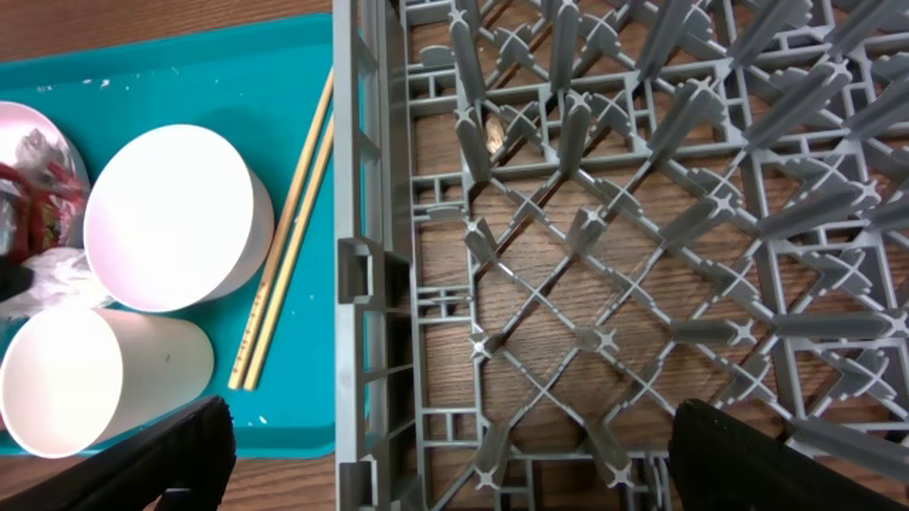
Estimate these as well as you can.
How far sideways must you move the gripper to be aligned with the plate at (179,213)? Use inches. Leave out the unit. Count left as positive.
+7.3
camera to the plate at (179,213) distance pls
Use inches. Leave out the unit.
12.3
